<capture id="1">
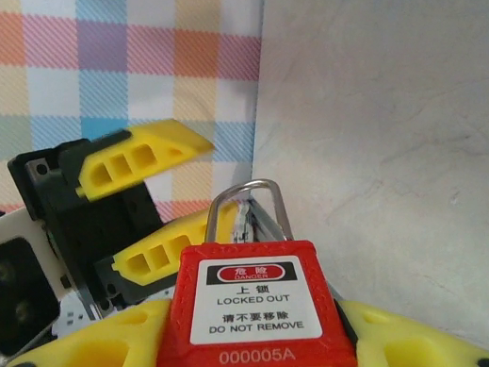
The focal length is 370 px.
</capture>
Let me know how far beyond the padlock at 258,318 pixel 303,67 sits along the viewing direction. 448 mm
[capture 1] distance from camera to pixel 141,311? 83 mm
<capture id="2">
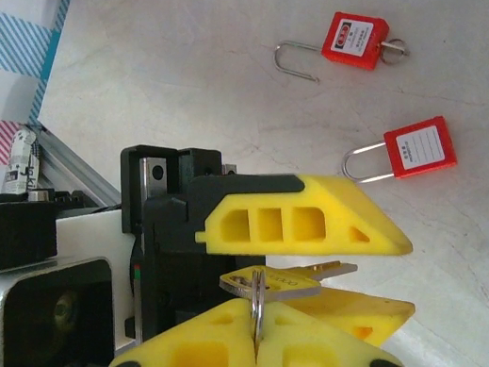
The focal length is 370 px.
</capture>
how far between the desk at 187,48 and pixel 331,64 188 mm
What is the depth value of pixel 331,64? 342 mm
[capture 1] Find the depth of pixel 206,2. 711 mm
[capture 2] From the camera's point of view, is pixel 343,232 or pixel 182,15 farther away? Pixel 182,15
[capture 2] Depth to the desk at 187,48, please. 442 mm
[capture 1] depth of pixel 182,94 744 mm
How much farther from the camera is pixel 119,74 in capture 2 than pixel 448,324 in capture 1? 231 mm
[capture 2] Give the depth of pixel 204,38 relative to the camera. 428 mm
